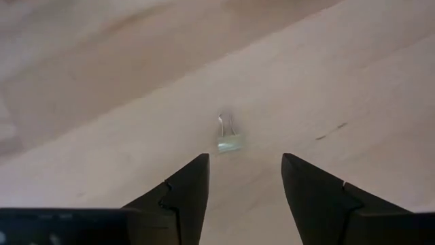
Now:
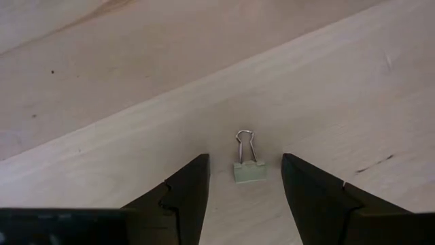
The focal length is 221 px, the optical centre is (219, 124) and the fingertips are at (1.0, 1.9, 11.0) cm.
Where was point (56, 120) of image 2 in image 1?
[74, 114]
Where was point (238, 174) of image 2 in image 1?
[220, 146]
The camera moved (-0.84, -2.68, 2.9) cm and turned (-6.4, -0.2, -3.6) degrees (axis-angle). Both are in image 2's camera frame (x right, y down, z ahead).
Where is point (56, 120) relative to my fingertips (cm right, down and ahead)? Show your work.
Same point in image 1: (74, 114)
Lens distortion: small
Corrected for the turn = (74, 114) rotated by (6.4, 0.2, 3.6) degrees = (75, 80)
Shift in y = 80 - 120 = -40 px
Pixels from centre = 80 - 124 = -44 px
Depth = (focal length * move down - pixels from centre * move ahead) / shift = (221 * (-2.68) - (-44) * 2.9) / (-40) = (-592.28 - (-127.6)) / (-40) = -464.68 / (-40) = 11.6 cm
Right of the camera = (x - centre x) * depth / focal length = (56 - 219) * 11.6 / 221 = -8.6 cm
Down from the camera = (y - centre y) * depth / focal length = (120 - 124) * 11.6 / 221 = -0.2 cm
Offset = (right, down, depth) - fingertips = (-8.6, -0.2, 11.6) - (1.0, 1.9, 11.0) = (-9.6, -2.1, 0.6) cm
If I closed now, would that point be between the fingertips? no
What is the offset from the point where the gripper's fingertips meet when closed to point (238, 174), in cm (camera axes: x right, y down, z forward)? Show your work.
Same point in image 1: (220, 146)
Lens distortion: small
Corrected for the turn = (220, 146) rotated by (6.4, 0.2, 3.6) degrees = (220, 121)
Shift in y = 121 - 174 = -53 px
Pixels from centre = 121 - 124 = -3 px
Depth = (focal length * move down - pixels from centre * move ahead) / shift = (221 * (-2.68) - (-3) * 2.9) / (-53) = (-592.28 - (-8.7)) / (-53) = -583.58 / (-53) = 11.0 cm
Right of the camera = (x - centre x) * depth / focal length = (238 - 219) * 11.0 / 221 = 0.9 cm
Down from the camera = (y - centre y) * depth / focal length = (174 - 124) * 11.0 / 221 = 2.5 cm
Offset = (right, down, depth) - fingertips = (0.9, 2.5, 11.0) - (1.0, 1.9, 11.0) = (-0.1, 0.6, 0.0) cm
If I closed now, would that point be between the fingertips? yes
